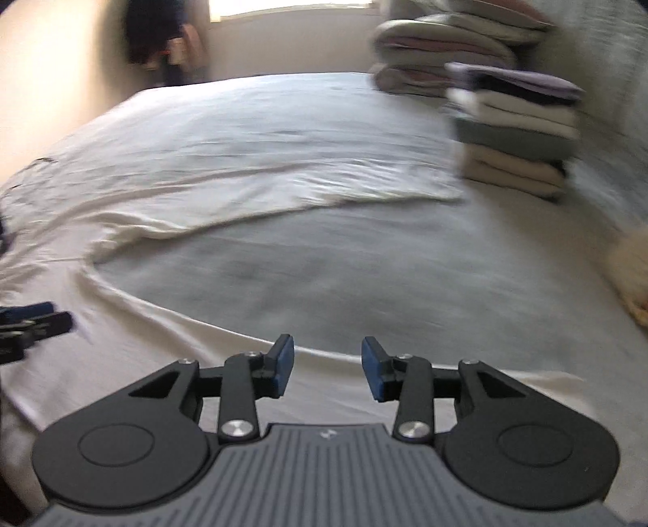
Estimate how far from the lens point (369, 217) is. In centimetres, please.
roughly 31.9 cm
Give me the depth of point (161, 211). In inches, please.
roughly 13.6 in
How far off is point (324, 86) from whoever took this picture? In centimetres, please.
roughly 96.1 cm
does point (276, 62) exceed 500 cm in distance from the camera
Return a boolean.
false
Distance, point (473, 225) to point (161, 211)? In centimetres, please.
roughly 38.2 cm
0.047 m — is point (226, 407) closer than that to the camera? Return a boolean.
false
